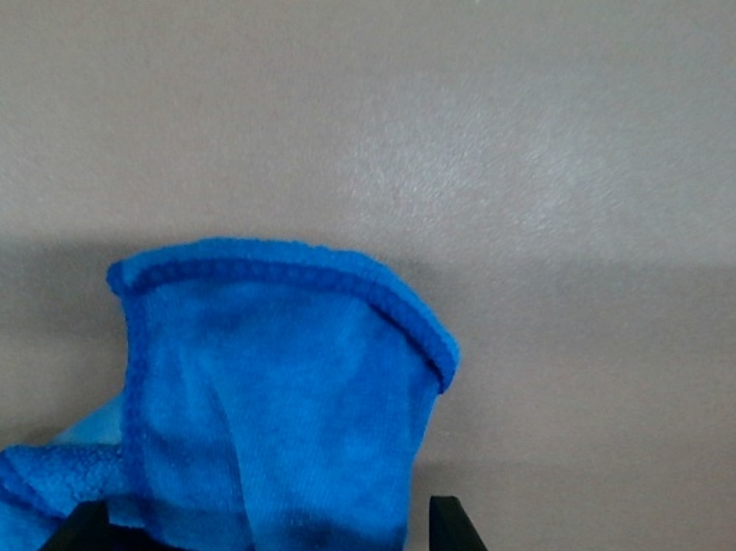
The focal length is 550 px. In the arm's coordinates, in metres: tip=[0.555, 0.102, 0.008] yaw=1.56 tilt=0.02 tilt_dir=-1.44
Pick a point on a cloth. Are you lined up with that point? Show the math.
Cloth: at (248, 460)
Spot straight below the gripper: (270, 509)
Offset right in the picture ≈ -0.002 m
Offset up in the picture ≈ 0.028 m
Picture right, in the arm's axes = (cos(yaw), sin(yaw)) = (cos(1.56), sin(1.56)) = (0.011, 1.000)
Picture up, in the arm's axes = (-sin(yaw), cos(yaw)) = (-1.000, 0.011)
Move = offset right × picture right + offset up × picture up = -0.002 × (0.011, 1.000) + 0.028 × (-1.000, 0.011) = (-0.028, -0.002) m
Goal = tip + move = (0.555, 0.102) + (-0.028, -0.002) = (0.527, 0.100) m
Distance to move = √((-0.028)² + (-0.002)²) = 0.028 m
Lined up (within 0.02 m)? 0.028 ≥ 0.02, so no
